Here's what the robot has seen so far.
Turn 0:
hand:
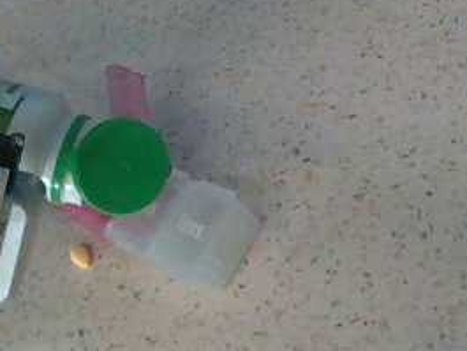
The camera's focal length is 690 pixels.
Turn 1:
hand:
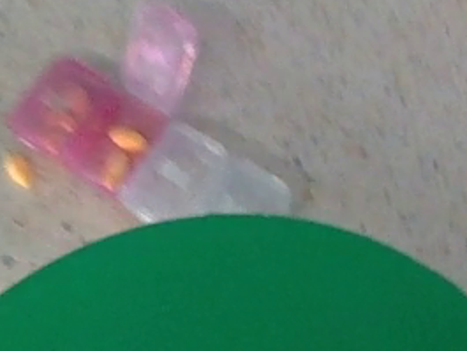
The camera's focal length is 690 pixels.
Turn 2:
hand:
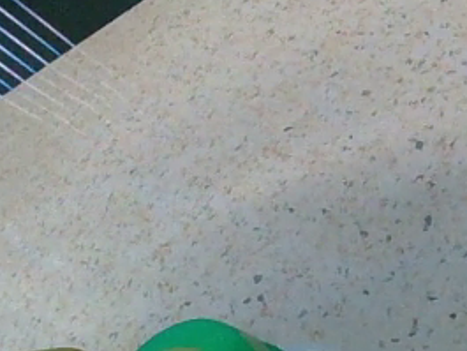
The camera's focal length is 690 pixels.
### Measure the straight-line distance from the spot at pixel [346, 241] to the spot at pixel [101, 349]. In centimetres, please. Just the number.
13.3

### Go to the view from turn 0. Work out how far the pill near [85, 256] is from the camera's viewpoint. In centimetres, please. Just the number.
32.8

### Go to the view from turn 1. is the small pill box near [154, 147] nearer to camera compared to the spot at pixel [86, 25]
Yes

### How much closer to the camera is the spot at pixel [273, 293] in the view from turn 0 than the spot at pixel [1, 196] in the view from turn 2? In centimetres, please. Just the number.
22.5

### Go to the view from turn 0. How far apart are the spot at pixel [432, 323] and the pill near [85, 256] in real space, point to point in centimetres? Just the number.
16.8

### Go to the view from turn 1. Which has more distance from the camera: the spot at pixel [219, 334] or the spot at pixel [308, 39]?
spot at pixel [308, 39]

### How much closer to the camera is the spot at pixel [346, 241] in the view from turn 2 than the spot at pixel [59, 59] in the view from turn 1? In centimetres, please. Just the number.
4.2

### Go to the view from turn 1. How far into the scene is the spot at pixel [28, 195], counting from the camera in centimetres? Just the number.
28.6

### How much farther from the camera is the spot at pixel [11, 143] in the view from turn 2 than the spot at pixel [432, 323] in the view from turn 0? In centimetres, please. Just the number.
30.6

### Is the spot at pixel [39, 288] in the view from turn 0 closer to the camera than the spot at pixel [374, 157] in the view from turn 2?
No

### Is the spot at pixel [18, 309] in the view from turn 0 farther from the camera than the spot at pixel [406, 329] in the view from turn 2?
Yes

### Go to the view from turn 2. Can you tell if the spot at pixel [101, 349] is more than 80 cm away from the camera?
No

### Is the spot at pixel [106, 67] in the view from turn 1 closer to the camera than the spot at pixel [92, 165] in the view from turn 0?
No

